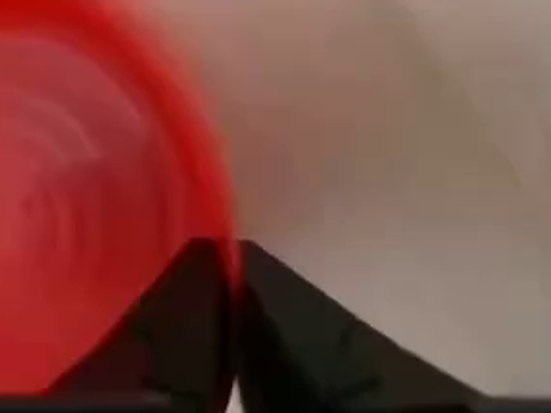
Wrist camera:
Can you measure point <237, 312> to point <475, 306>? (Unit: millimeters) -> 62
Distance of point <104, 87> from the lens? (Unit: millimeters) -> 131
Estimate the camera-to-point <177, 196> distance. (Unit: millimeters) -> 137
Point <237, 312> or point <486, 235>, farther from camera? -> point <486, 235>
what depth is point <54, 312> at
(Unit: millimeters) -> 136
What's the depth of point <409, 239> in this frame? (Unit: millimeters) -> 136
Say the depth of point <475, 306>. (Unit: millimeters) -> 137
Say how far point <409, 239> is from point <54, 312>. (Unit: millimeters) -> 79
